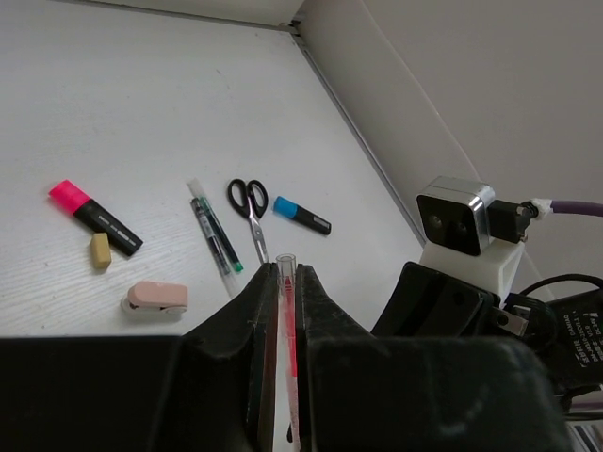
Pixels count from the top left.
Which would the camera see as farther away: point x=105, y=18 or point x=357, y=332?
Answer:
point x=105, y=18
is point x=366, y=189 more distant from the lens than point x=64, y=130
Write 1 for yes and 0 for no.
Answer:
1
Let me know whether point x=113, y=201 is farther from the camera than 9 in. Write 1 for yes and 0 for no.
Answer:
1
